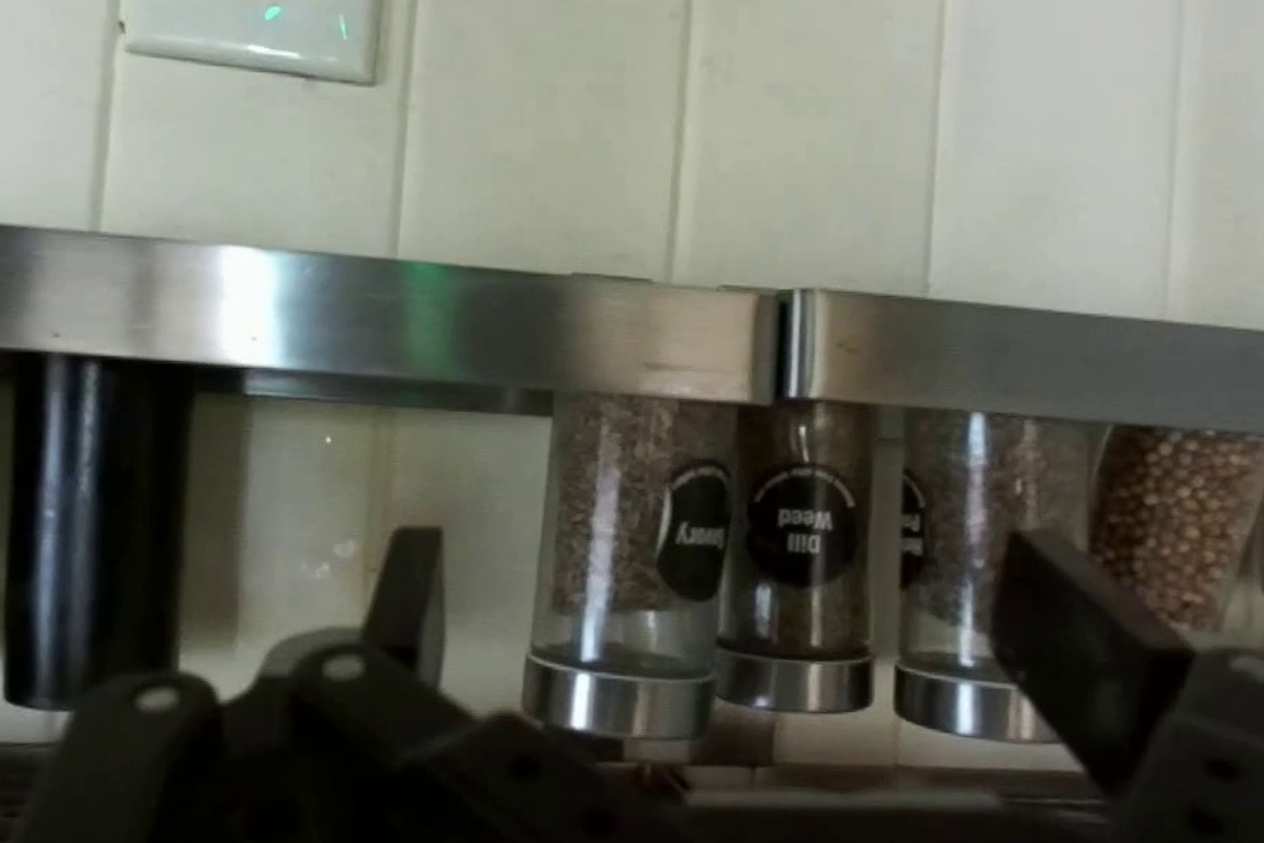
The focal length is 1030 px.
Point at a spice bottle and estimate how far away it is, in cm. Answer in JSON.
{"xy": [641, 450], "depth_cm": 22.9}
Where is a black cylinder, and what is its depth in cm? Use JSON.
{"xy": [102, 412], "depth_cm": 22.6}
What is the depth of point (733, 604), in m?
0.27
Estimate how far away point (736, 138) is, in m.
0.32
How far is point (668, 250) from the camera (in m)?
0.31
